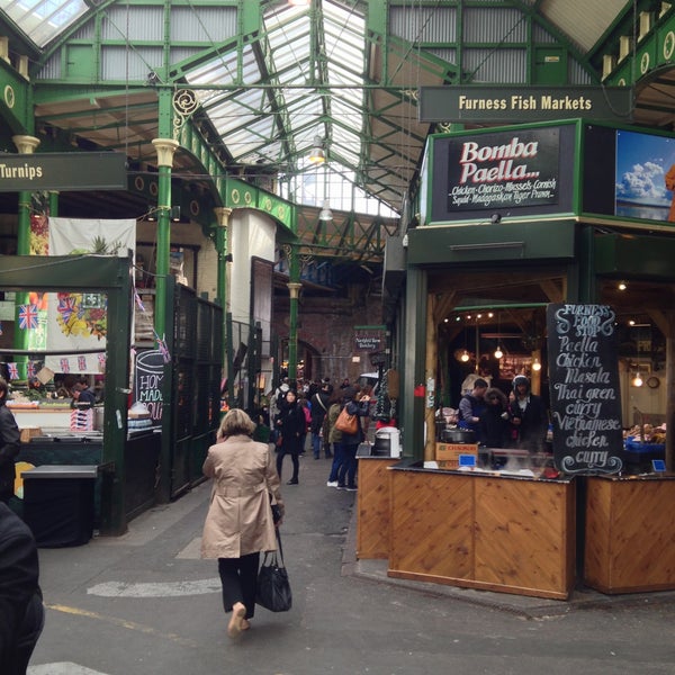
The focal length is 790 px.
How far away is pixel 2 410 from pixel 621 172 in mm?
6390

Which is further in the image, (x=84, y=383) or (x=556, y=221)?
(x=84, y=383)

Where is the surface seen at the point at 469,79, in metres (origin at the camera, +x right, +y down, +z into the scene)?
(2.91, -5.68, 17.44)

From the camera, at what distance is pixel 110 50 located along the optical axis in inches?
733

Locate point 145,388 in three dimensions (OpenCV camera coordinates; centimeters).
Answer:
(-332, 89, 1372)

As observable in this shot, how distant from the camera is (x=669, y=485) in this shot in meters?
7.08

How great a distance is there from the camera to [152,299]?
993 inches

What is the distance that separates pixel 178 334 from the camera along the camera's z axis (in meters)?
12.2

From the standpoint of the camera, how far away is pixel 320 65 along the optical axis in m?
24.3

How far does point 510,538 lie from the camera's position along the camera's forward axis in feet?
22.7

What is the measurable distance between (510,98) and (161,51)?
12.2 metres

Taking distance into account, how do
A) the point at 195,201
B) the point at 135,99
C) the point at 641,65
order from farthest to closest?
the point at 195,201 > the point at 135,99 > the point at 641,65

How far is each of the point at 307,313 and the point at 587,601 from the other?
116 feet

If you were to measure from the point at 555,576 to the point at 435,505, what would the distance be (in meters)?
1.18

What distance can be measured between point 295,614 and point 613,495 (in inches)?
116

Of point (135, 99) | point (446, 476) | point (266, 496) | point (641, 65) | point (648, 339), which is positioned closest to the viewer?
point (266, 496)

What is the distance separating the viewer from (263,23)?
19.6 meters

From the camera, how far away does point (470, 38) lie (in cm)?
1762

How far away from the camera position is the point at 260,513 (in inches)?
233

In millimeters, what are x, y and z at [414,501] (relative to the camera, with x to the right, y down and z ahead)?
(708, 1505, 7285)

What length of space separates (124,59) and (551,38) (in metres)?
9.74

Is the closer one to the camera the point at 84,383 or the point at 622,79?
the point at 622,79

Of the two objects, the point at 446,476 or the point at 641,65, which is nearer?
the point at 446,476
